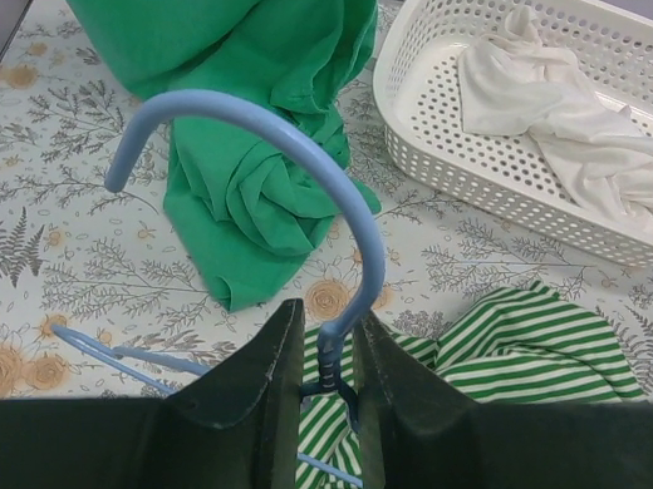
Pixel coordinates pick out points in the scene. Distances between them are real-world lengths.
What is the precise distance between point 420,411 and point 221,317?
14.65 inches

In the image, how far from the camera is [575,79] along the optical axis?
487mm

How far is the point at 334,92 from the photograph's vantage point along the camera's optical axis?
38.6cm

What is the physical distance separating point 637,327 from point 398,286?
0.225 metres

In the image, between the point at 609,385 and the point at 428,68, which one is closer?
the point at 609,385

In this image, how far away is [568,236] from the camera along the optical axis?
0.447 m

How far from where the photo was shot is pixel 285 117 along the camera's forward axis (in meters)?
0.421

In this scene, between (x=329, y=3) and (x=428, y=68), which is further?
(x=428, y=68)

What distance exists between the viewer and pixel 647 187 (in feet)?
1.477

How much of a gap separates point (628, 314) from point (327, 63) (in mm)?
354

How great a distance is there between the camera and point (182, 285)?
0.435 m

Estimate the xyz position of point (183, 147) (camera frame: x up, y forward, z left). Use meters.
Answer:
(0.079, 0.402, 0.115)

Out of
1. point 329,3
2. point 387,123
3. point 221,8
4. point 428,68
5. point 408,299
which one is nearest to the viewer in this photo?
point 329,3

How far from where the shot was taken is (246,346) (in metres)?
0.104

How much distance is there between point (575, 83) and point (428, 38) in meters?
0.158

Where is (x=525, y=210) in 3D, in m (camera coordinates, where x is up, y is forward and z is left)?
(0.030, 0.430, -0.175)

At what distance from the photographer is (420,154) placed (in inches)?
16.80

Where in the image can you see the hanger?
[230, 100]
